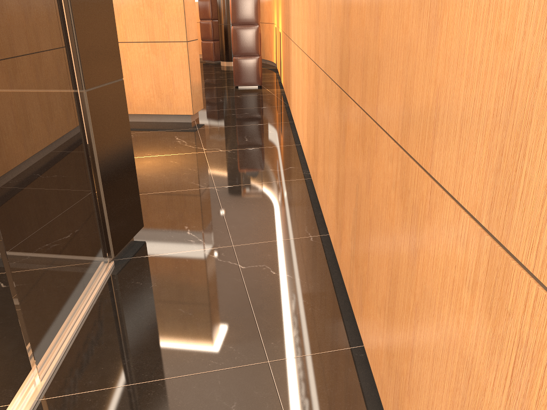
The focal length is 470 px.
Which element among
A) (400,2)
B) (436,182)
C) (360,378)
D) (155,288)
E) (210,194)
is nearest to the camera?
(436,182)

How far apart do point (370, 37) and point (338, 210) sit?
93 cm

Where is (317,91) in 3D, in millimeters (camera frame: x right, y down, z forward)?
(275, -718, 2995)

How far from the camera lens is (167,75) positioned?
217 inches

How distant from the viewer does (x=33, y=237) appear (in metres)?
1.72

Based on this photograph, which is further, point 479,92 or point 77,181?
point 77,181

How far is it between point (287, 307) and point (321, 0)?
1.70 m

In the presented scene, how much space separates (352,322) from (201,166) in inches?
96.7

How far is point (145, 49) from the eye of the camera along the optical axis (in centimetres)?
545

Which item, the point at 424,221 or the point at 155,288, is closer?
the point at 424,221

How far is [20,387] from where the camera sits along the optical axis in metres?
1.74

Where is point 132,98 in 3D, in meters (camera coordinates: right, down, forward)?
(-1.69, -1.28, 5.70)

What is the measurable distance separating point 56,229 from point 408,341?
56.3 inches

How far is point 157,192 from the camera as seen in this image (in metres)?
3.56

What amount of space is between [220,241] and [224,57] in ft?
30.3

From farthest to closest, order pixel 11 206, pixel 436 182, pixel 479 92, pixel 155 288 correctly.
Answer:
pixel 155 288 > pixel 11 206 > pixel 436 182 > pixel 479 92

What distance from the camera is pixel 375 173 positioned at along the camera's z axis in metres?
1.49

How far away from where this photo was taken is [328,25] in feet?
7.95

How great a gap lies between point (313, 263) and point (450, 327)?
162 cm

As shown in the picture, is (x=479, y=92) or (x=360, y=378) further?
(x=360, y=378)

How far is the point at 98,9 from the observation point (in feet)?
7.44

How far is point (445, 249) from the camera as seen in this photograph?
93 cm

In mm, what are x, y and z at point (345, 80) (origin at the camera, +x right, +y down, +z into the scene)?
(301, -517, 1970)
